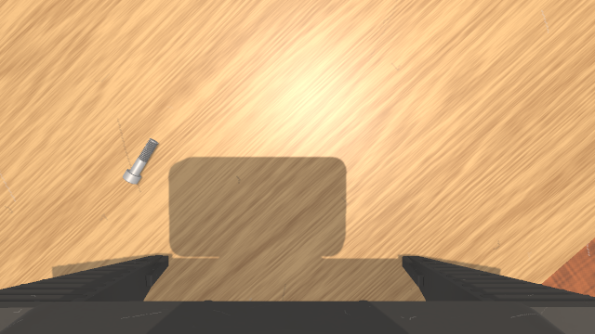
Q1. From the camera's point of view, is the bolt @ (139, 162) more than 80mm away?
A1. Yes.

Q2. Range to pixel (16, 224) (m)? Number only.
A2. 0.160

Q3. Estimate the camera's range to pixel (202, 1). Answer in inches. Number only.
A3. 6.0

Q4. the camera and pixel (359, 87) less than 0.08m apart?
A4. No.

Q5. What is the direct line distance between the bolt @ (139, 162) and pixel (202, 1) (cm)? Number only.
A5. 6.9

